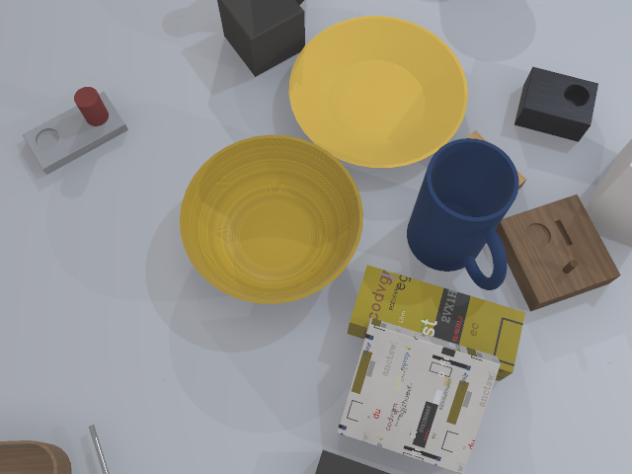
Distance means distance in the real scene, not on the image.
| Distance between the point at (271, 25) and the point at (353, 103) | 10 cm |
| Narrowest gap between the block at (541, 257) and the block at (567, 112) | 7 cm |
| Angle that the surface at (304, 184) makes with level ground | 44° |
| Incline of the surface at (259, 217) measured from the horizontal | 0° |
